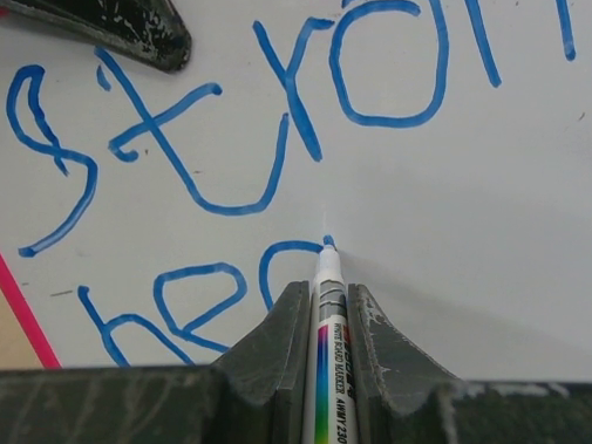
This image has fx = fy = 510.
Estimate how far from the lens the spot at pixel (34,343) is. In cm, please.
20.3
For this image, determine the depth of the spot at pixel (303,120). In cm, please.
16.7
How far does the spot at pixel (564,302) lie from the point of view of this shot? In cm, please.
18.5
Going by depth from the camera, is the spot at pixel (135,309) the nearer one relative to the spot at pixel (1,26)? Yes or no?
no
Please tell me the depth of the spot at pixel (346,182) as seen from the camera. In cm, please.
17.4
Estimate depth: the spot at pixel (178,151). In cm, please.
17.4
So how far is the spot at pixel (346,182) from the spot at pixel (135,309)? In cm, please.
9.3
